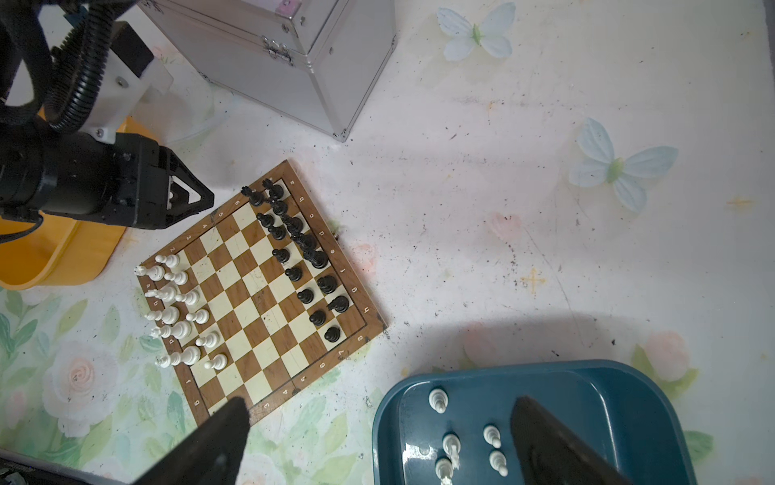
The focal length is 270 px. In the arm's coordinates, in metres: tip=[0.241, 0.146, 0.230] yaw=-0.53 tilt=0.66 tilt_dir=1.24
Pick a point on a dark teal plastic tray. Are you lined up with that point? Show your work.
Dark teal plastic tray: at (606, 401)
Where the gripper would land if it went straight down: (405, 340)
Gap right in the picture ≈ 0.199 m
Gap up in the picture ≈ -0.051 m
Picture right, in the arm's axes = (cos(yaw), sin(yaw)) = (cos(-0.53), sin(-0.53)) = (0.863, -0.506)
Picture up, in the arm's axes = (-sin(yaw), cos(yaw)) = (0.506, 0.863)
Move = gap right · picture right + gap up · picture up = 0.199 · (0.863, -0.506) + (-0.051) · (0.506, 0.863) = (0.146, -0.145) m
Target = tip + move = (0.241, 0.146) + (0.146, -0.145) = (0.387, 0.001) m
Distance to move = √(0.146² + (-0.145)²) = 0.206 m
Lined up (within 0.02 m)? 0.206 ≥ 0.02, so no
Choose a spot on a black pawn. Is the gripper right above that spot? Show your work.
Black pawn: at (319, 317)
Where the gripper would land if it went straight down: (405, 340)
Gap right in the picture ≈ -0.094 m
Gap up in the picture ≈ 0.025 m
Picture right, in the arm's axes = (cos(yaw), sin(yaw)) = (cos(-0.53), sin(-0.53)) = (0.863, -0.506)
Picture up, in the arm's axes = (-sin(yaw), cos(yaw)) = (0.506, 0.863)
Move = gap right · picture right + gap up · picture up = -0.094 · (0.863, -0.506) + 0.025 · (0.506, 0.863) = (-0.068, 0.069) m
Target = tip + move = (0.241, 0.146) + (-0.068, 0.069) = (0.173, 0.215) m
Distance to move = √((-0.068)² + 0.069²) = 0.097 m
Lined up (within 0.02 m)? 0.097 ≥ 0.02, so no
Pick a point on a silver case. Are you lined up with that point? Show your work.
Silver case: at (316, 85)
Where the gripper would land if it went straight down: (405, 340)
Gap right in the picture ≈ -0.081 m
Gap up in the picture ≈ 0.240 m
Picture right, in the arm's axes = (cos(yaw), sin(yaw)) = (cos(-0.53), sin(-0.53)) = (0.863, -0.506)
Picture up, in the arm's axes = (-sin(yaw), cos(yaw)) = (0.506, 0.863)
Move = gap right · picture right + gap up · picture up = -0.081 · (0.863, -0.506) + 0.240 · (0.506, 0.863) = (0.052, 0.248) m
Target = tip + move = (0.241, 0.146) + (0.052, 0.248) = (0.293, 0.394) m
Distance to move = √(0.052² + 0.248²) = 0.253 m
Lined up (within 0.02 m)? 0.253 ≥ 0.02, so no
